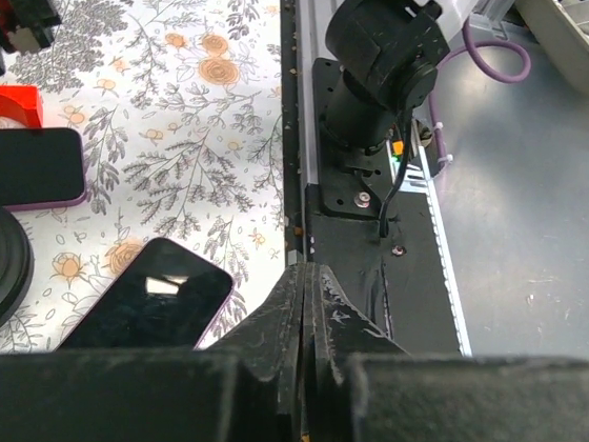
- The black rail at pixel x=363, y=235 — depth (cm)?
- around 38.6 cm
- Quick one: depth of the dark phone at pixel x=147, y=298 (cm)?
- around 31.0 cm
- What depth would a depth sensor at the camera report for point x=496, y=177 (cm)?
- around 47.0 cm
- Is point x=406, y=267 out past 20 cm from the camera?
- yep
